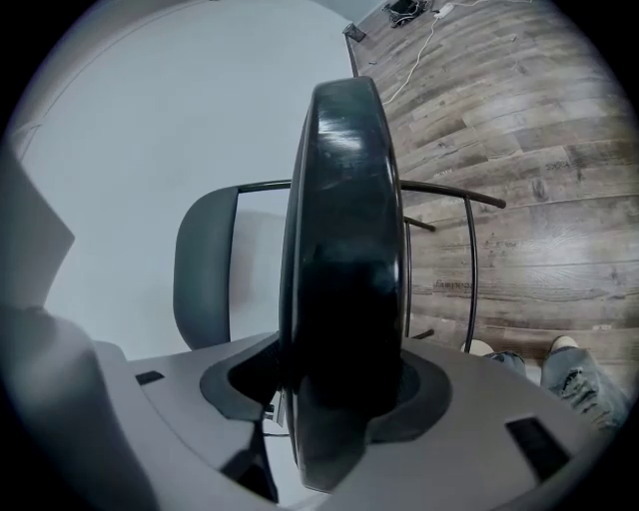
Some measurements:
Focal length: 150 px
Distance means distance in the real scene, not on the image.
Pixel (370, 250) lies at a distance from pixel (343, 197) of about 0.030 m.
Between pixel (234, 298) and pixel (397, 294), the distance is 0.498 m.
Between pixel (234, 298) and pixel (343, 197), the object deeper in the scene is pixel (234, 298).
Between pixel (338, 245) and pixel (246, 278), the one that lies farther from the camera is pixel (246, 278).
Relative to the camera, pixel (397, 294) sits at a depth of 0.068 m.
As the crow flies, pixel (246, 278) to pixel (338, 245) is 0.472 m.
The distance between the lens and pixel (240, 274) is 0.454 m.
